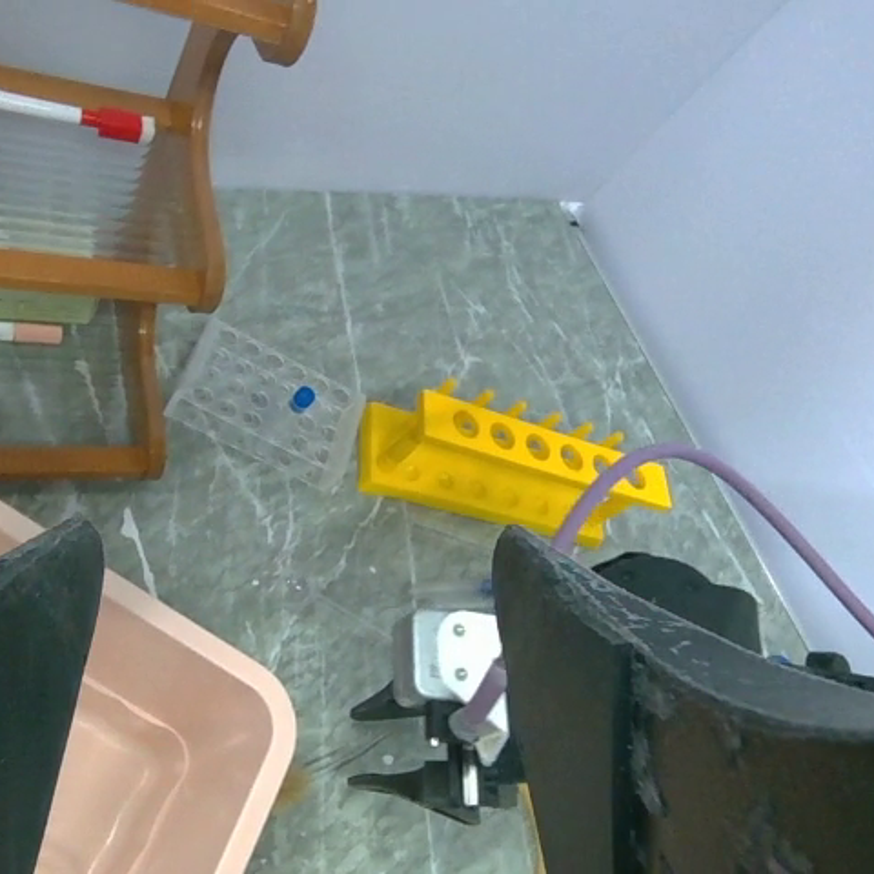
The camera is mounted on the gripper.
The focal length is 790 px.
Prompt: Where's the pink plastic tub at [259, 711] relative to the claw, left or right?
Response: The answer is left.

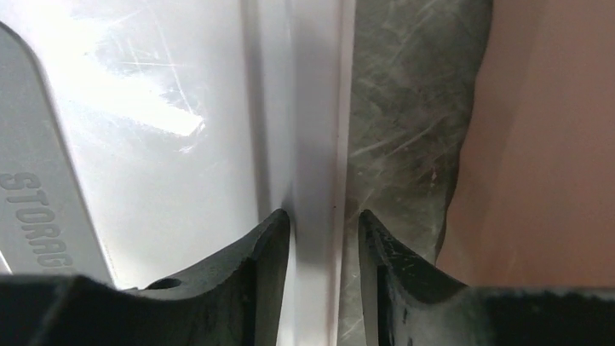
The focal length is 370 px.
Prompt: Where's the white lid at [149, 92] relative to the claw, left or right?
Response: The answer is left.

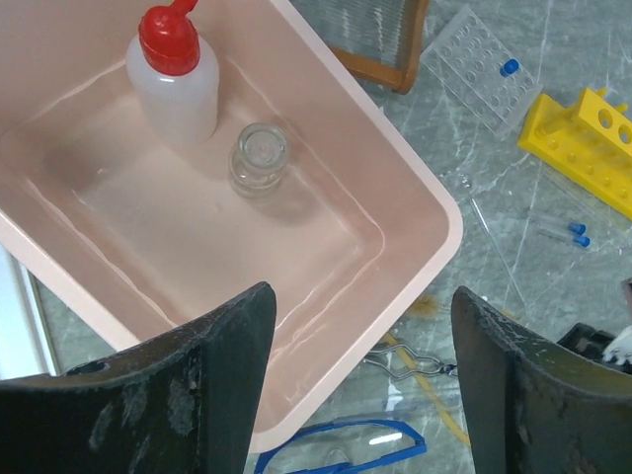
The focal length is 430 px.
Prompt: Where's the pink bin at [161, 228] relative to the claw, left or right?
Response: The answer is left.

